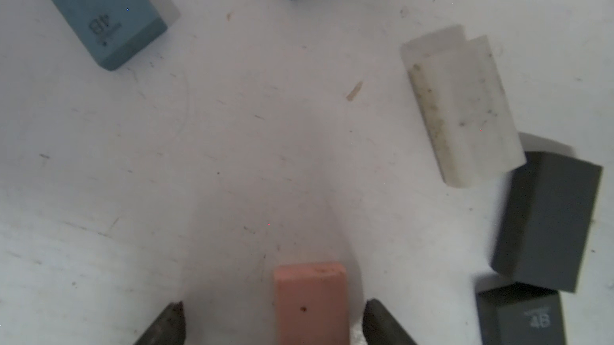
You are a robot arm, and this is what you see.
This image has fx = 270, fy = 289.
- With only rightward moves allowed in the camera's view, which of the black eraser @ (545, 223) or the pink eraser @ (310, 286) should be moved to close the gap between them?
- the pink eraser
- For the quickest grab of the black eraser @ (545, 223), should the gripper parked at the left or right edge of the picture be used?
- right
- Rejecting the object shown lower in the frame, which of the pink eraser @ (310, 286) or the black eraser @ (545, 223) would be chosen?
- the black eraser
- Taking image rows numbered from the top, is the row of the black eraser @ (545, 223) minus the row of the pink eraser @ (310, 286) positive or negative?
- negative
